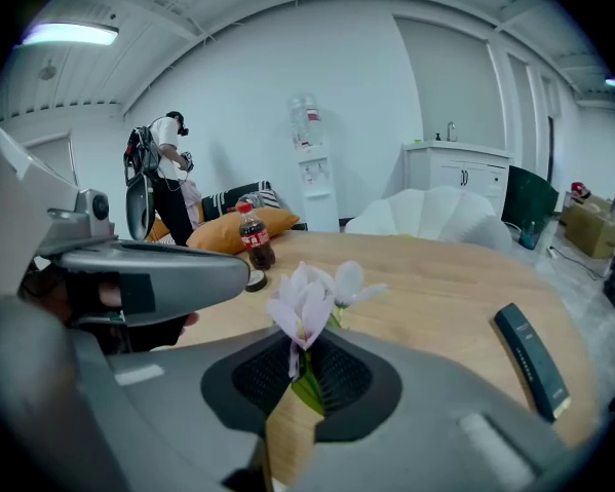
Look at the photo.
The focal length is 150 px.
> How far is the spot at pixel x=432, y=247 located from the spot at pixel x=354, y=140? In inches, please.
Roughly 54.5 in.
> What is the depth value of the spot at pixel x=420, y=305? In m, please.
The camera is 0.193 m from the spot at pixel x=420, y=305.
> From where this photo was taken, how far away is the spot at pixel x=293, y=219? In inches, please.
Maybe 19.5 in.
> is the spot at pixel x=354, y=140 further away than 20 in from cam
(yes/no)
Yes.
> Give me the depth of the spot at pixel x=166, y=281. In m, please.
Estimated at 0.054 m.
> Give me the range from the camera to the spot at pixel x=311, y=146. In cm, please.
Approximately 113.3 cm.
